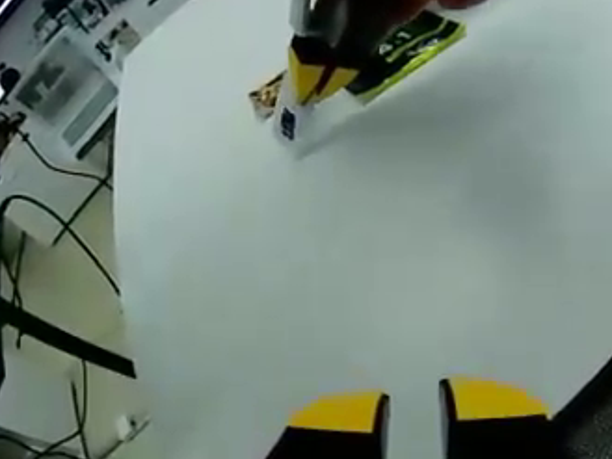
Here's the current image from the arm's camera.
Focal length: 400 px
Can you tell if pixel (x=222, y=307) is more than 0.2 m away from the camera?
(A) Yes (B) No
A
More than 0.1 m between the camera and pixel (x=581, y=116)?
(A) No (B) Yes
B
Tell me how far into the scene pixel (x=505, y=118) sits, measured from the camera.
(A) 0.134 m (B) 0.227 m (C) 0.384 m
B
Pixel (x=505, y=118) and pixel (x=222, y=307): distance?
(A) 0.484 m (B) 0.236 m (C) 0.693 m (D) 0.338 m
B
